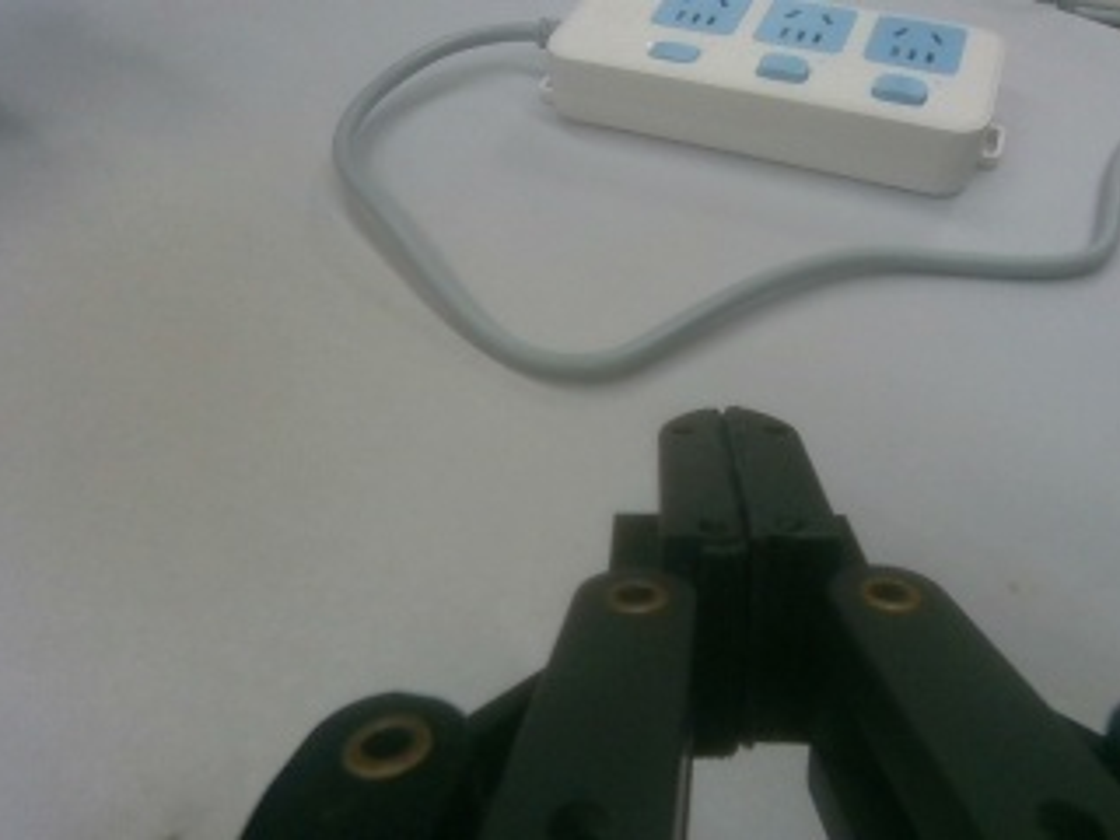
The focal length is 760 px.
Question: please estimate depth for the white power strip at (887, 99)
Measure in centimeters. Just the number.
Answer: 26.4

